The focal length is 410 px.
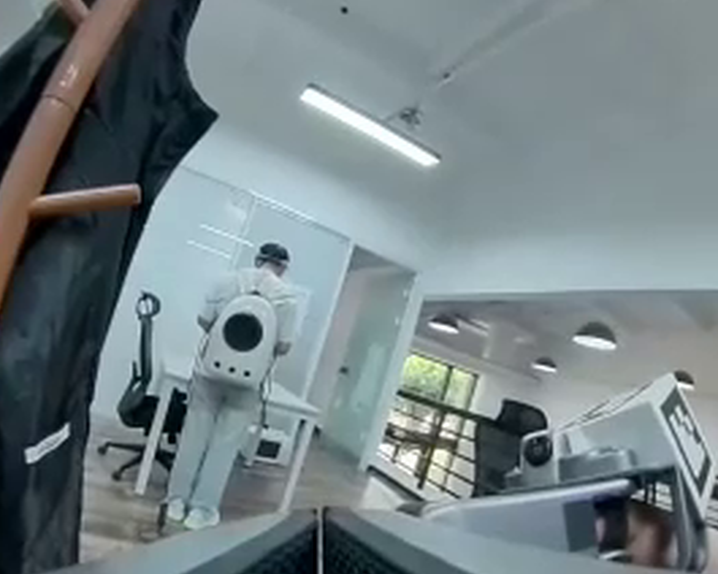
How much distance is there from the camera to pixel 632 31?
2.486m

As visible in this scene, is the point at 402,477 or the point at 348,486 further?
the point at 402,477

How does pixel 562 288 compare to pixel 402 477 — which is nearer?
pixel 562 288

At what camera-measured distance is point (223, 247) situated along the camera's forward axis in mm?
3733

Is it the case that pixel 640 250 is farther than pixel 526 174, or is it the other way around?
pixel 526 174

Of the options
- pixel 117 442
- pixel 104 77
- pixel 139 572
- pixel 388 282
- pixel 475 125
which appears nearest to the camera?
pixel 139 572

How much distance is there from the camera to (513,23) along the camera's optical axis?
270.6cm

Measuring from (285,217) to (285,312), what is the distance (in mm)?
2315

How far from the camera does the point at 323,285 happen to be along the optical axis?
13.863 ft

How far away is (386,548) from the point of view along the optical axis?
0.078 m

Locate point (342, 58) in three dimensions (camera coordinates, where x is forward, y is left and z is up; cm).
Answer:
(348.3, 11.3, 209.0)

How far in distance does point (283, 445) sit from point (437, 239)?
117.90 inches

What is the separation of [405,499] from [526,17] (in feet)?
13.849

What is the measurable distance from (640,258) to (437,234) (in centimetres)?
242.6

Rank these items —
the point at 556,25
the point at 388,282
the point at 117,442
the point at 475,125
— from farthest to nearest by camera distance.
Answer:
the point at 388,282 → the point at 475,125 → the point at 556,25 → the point at 117,442

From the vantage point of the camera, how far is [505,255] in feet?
13.410

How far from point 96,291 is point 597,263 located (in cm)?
363.4

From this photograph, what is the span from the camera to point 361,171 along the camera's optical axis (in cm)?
453.1

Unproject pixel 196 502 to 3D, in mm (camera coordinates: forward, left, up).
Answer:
(1917, 858, -1165)

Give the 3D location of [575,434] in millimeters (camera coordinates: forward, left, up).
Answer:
(215, -125, -83)

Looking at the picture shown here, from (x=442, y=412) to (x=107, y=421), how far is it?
11.062 ft

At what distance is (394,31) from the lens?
3128 millimetres

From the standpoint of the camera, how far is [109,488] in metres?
1.888
